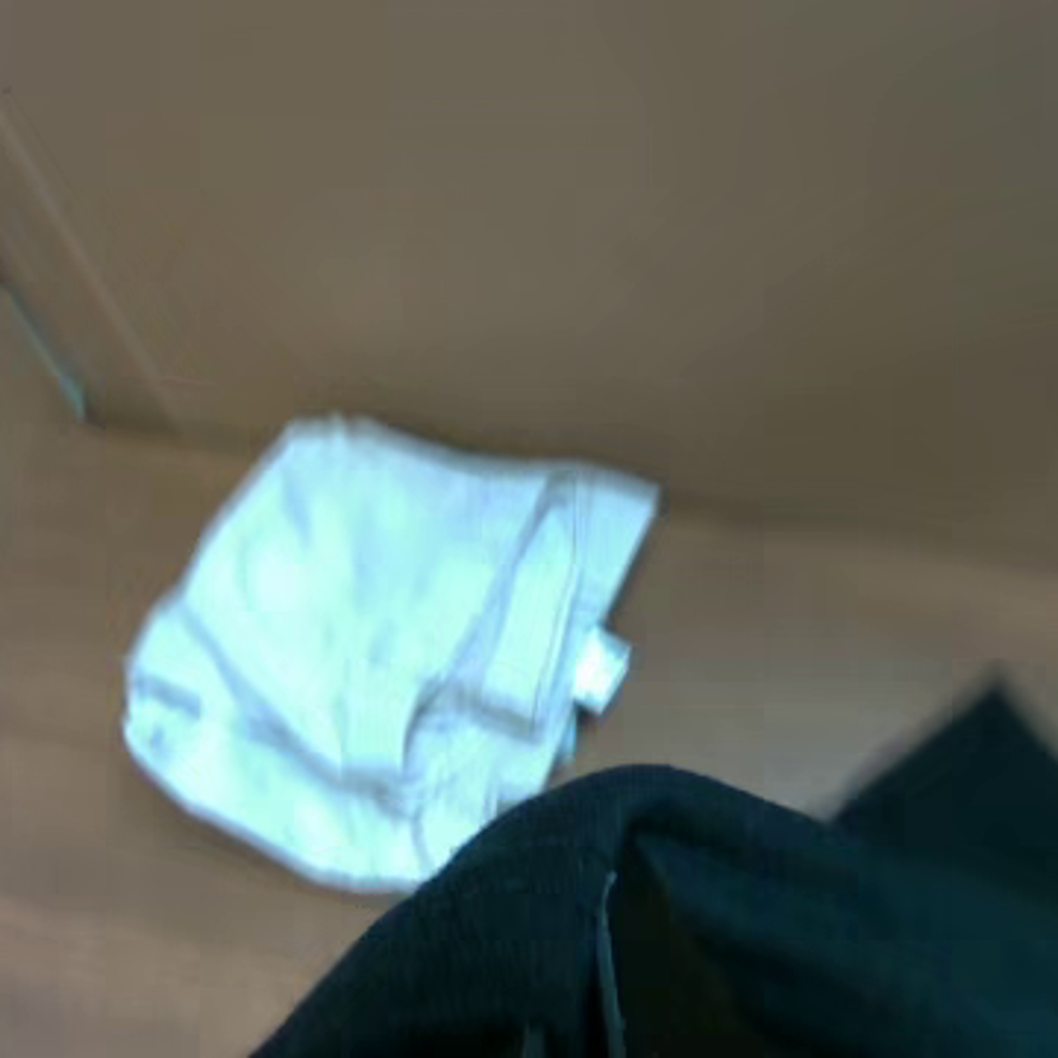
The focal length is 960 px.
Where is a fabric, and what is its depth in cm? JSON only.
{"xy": [377, 648], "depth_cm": 56.3}
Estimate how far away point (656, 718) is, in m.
0.646
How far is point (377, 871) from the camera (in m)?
0.542
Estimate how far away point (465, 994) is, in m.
0.061
